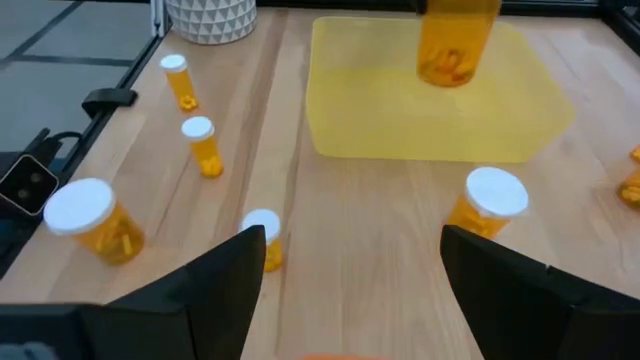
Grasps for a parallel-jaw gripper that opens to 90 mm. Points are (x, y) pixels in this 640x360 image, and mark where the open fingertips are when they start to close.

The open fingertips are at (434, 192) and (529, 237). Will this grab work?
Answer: Yes

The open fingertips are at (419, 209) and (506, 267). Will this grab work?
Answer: No

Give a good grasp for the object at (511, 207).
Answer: [[445, 189], [520, 237]]

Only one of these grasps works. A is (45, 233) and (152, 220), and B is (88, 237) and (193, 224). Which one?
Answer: A

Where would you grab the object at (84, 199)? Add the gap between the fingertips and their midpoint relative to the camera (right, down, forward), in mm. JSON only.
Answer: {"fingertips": [[58, 255], [137, 196]], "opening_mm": 67, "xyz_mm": [-175, 34, 254]}

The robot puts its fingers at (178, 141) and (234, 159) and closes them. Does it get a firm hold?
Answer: Yes

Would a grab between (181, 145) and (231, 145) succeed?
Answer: Yes

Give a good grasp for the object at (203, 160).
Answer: [[180, 158], [229, 141]]

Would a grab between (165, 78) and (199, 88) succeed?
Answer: Yes

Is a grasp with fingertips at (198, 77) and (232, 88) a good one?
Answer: No

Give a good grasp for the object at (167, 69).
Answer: [[152, 97], [207, 72]]

